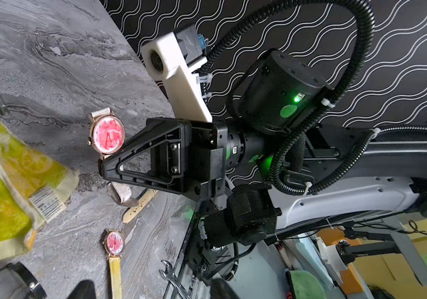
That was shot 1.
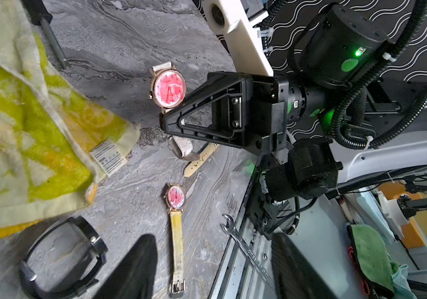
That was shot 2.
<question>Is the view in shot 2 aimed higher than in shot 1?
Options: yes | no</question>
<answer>no</answer>
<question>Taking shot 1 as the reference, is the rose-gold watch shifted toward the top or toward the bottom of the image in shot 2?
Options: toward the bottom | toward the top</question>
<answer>toward the top</answer>
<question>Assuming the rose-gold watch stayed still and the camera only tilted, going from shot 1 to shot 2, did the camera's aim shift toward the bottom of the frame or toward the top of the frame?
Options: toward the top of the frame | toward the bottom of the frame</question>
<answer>toward the bottom of the frame</answer>
